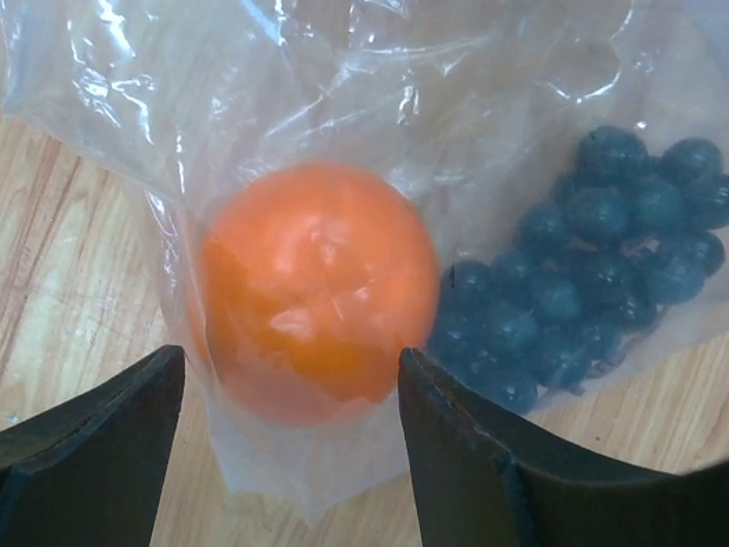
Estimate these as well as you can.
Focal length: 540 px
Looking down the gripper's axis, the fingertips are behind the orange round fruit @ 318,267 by 2.7 centimetres.
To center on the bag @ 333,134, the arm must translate right.
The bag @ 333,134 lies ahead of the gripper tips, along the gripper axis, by 10.0 centimetres.
